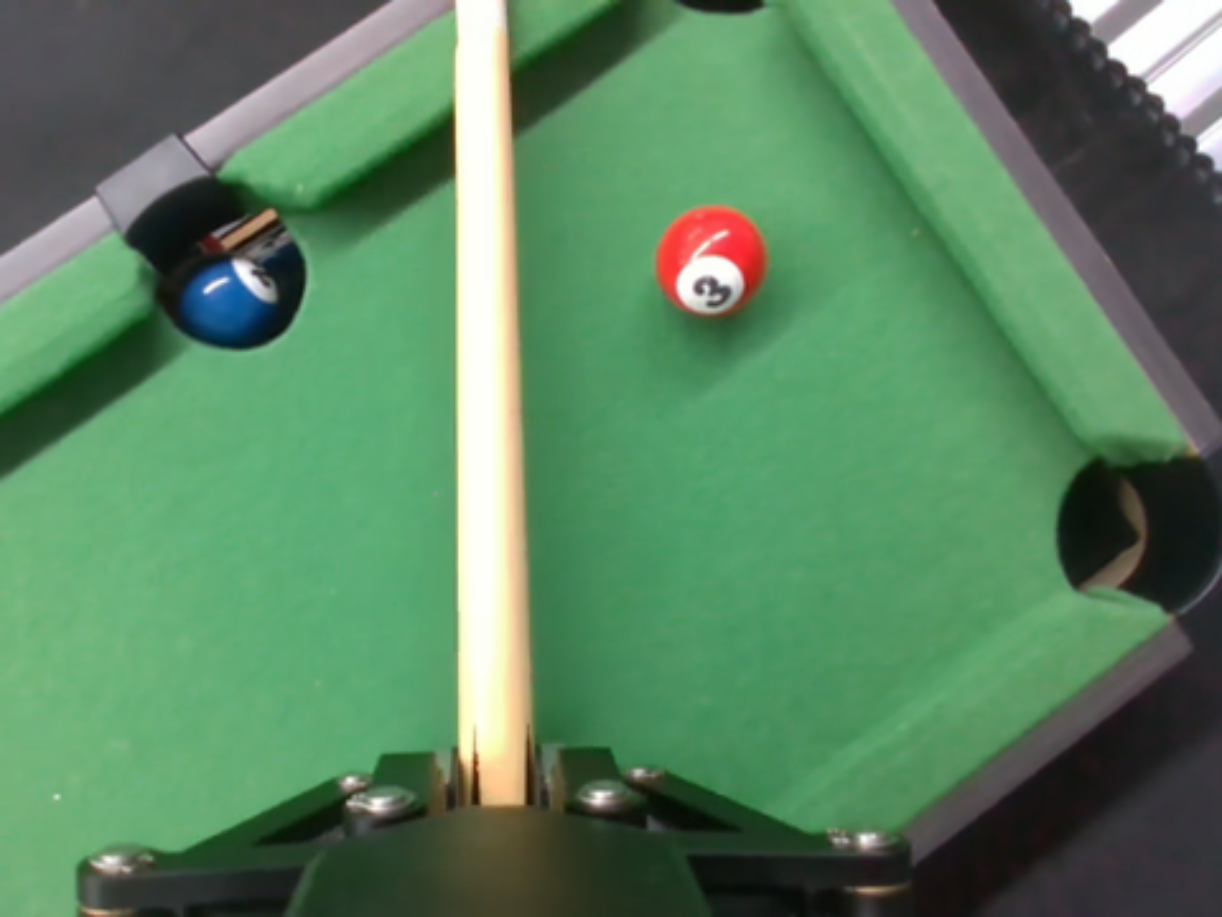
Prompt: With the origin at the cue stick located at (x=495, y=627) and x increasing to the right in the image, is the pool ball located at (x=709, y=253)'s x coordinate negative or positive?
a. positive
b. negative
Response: a

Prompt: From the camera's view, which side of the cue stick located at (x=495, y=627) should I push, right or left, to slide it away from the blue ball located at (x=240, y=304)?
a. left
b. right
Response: a

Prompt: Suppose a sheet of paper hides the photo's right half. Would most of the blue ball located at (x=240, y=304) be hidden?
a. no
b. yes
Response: a

